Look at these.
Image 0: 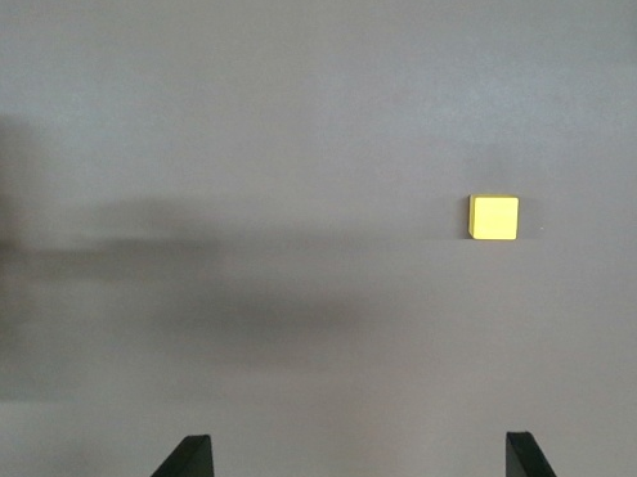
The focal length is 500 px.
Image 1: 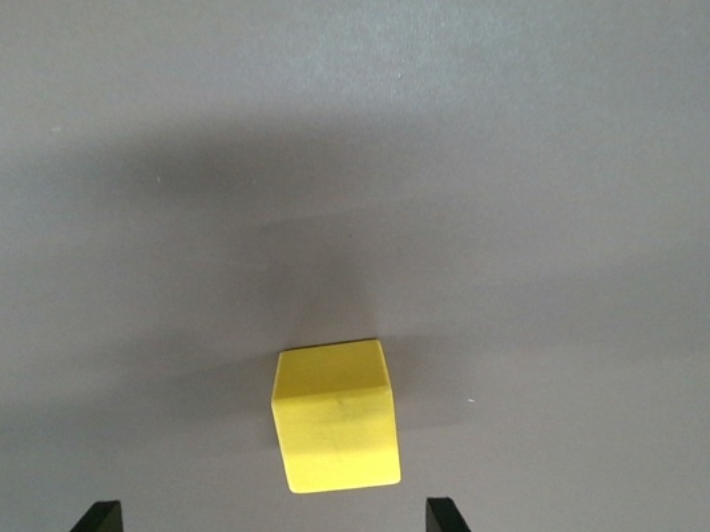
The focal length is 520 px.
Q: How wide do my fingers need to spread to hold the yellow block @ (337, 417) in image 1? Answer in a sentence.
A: To fit around the yellow block @ (337, 417) in image 1, the fingers should spread 4.8 cm.
